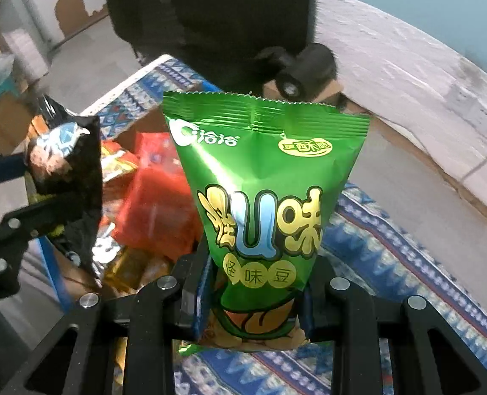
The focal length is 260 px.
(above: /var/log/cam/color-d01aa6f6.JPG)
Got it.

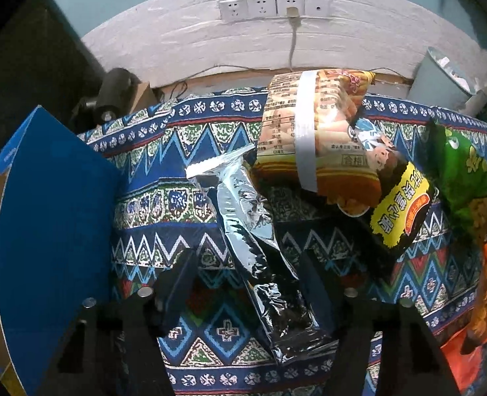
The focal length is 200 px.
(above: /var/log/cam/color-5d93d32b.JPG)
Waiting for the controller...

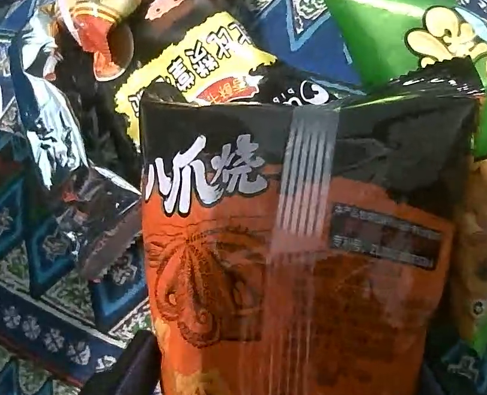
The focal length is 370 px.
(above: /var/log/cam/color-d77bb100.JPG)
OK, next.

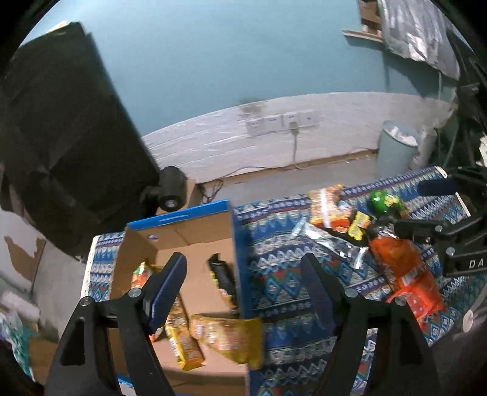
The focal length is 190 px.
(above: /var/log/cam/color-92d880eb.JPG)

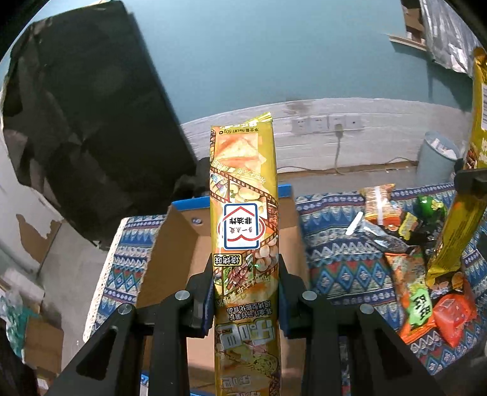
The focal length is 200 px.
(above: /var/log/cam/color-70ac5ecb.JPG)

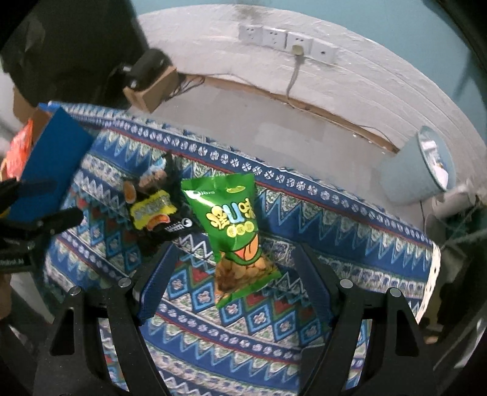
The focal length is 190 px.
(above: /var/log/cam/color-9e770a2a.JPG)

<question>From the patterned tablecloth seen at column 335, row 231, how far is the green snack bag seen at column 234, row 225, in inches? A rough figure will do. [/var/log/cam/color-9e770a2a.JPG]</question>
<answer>5</answer>
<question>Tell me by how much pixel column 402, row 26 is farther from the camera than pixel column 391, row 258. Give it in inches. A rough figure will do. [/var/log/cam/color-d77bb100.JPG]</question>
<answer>1</answer>
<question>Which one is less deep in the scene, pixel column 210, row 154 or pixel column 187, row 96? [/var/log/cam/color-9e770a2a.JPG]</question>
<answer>pixel column 210, row 154</answer>
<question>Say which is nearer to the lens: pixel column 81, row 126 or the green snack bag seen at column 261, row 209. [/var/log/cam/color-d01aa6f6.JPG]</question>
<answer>green snack bag seen at column 261, row 209</answer>
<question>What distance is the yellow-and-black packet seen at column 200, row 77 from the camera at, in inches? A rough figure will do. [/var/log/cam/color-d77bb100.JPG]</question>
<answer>5</answer>
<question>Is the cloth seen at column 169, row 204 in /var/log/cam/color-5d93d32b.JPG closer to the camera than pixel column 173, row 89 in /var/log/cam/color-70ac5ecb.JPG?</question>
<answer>Yep.</answer>
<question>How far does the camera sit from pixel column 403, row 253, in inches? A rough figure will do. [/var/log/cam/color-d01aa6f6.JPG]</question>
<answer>11</answer>
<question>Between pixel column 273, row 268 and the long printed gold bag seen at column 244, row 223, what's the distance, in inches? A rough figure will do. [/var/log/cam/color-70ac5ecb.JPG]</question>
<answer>1</answer>
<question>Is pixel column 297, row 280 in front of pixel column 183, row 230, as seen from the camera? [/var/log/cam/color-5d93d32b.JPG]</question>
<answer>Yep.</answer>
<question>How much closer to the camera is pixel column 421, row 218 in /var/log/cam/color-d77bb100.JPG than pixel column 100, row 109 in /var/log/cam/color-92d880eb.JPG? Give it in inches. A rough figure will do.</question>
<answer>16</answer>
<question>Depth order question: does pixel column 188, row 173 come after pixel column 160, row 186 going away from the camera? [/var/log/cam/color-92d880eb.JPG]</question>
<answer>Yep.</answer>
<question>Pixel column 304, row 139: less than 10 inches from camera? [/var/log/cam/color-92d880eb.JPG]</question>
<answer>Nope.</answer>
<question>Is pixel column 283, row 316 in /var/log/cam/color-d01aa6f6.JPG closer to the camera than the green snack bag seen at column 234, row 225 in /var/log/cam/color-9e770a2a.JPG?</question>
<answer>Yep.</answer>
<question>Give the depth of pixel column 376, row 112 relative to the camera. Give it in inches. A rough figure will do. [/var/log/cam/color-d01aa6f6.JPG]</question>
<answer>32</answer>
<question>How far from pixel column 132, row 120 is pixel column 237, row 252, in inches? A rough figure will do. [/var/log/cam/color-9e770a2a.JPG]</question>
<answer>10</answer>
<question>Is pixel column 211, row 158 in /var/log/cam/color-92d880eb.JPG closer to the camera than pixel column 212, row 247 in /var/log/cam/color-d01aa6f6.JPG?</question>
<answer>Nope.</answer>
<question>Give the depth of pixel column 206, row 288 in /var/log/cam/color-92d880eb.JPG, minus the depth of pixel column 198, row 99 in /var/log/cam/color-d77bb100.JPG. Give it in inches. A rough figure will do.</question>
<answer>8</answer>
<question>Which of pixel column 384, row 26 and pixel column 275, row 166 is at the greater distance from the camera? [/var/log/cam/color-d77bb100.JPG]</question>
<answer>pixel column 384, row 26</answer>
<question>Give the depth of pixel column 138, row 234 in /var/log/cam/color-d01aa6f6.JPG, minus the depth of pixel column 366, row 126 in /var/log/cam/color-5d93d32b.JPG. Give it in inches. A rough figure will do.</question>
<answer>5</answer>
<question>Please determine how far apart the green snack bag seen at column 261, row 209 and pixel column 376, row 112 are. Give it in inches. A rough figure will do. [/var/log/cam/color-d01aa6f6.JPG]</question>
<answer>36</answer>
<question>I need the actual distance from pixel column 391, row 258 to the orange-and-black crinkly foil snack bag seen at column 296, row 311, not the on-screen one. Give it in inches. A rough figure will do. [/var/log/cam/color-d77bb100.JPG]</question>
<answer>1</answer>
